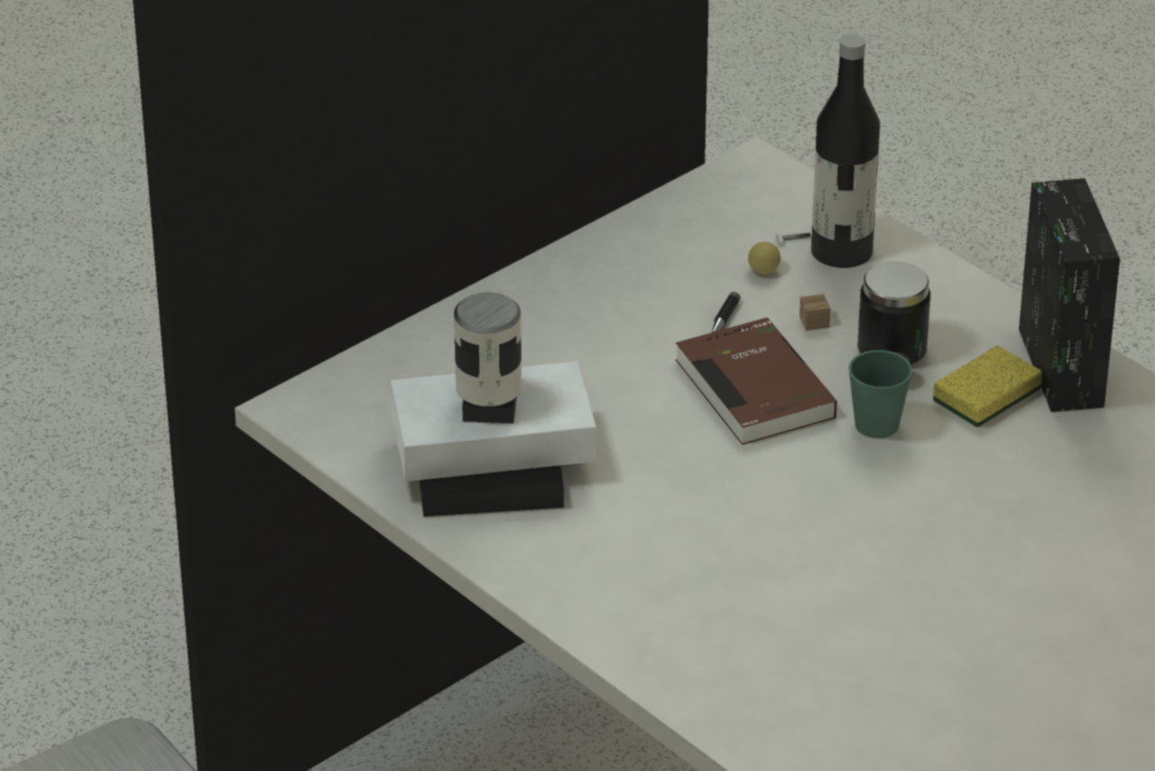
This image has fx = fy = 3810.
1. distance from camera to the box at pixel x=1068, y=294?
a: 8.8 m b: 4.3 m c: 18.0 m d: 36.9 m
b
2. distance from camera to the sponge at pixel x=987, y=385?
a: 4.4 m b: 1.5 m c: 3.1 m d: 2.2 m
a
3. distance from camera to the cube at pixel x=815, y=311?
a: 34.4 m b: 4.5 m c: 8.9 m d: 17.5 m
b
4. distance from camera to the can at pixel x=487, y=349?
a: 7.7 m b: 4.2 m
b
